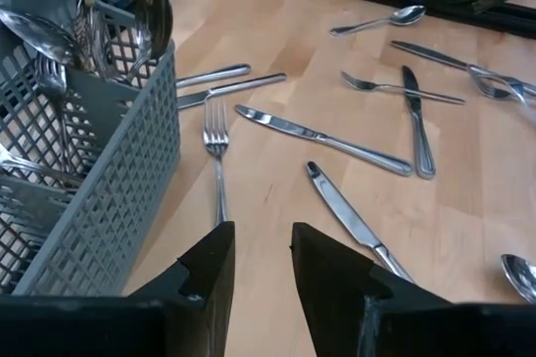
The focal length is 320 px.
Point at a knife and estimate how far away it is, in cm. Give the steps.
Position in the image: (390, 163)
Opposite edges: (235, 109), (412, 171)
Size in pixels = √((412 - 235)² + (171 - 109)²) = 188 px
Real size ≈ 21.5 cm
Depth = focal length · real size / size in pixels = 320 · 21.5 / 188 = 36.6 cm
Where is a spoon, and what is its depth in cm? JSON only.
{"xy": [414, 15], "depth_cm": 56.1}
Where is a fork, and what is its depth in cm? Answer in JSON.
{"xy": [215, 122], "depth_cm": 38.9}
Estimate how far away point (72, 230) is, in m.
0.167
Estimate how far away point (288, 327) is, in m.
0.254
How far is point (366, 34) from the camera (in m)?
0.531
